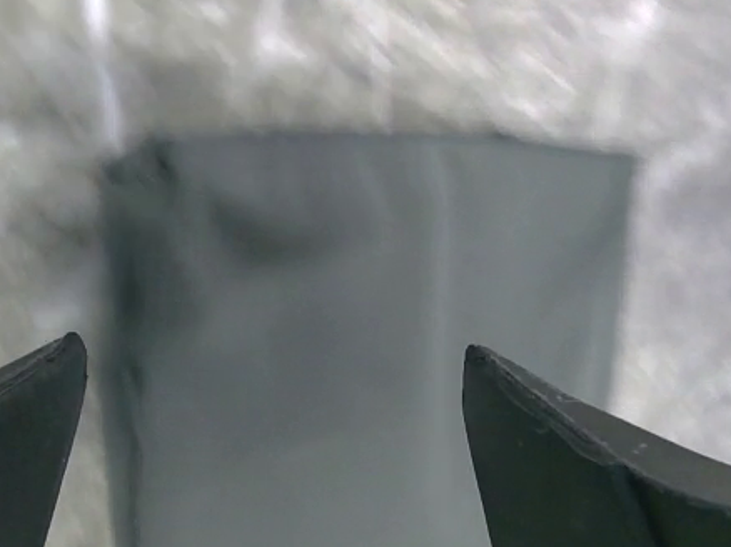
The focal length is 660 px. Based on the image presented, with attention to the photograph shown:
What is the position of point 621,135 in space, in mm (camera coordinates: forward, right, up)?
(359, 134, 72)

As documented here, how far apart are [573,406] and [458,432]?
9.15 inches

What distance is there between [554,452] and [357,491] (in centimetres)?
22.0

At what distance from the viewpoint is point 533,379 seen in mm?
124

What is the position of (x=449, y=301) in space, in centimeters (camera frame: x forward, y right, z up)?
(31.0, 3.8, -1.3)

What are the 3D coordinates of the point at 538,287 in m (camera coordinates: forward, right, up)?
(0.346, 0.088, -0.007)

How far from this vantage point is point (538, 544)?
10.5 cm

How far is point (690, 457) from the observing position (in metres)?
0.089

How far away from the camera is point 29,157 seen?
190 millimetres

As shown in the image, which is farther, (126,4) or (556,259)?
(556,259)

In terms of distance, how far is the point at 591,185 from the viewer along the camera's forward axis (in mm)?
353

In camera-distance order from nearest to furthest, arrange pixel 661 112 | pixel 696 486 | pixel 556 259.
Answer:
1. pixel 696 486
2. pixel 556 259
3. pixel 661 112

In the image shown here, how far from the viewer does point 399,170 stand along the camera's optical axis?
0.276 meters

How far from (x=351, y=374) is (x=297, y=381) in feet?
0.089

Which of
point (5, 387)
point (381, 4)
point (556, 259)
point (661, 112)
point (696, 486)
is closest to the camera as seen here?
point (696, 486)

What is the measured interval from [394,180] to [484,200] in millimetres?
55

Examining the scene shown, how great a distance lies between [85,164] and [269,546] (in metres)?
0.178

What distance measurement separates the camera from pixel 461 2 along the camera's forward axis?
0.905ft

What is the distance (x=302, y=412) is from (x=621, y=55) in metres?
0.240

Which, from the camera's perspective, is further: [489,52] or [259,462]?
[489,52]

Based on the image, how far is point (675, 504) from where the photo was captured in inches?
2.69

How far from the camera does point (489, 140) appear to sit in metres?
0.303

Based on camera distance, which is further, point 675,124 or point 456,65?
point 675,124
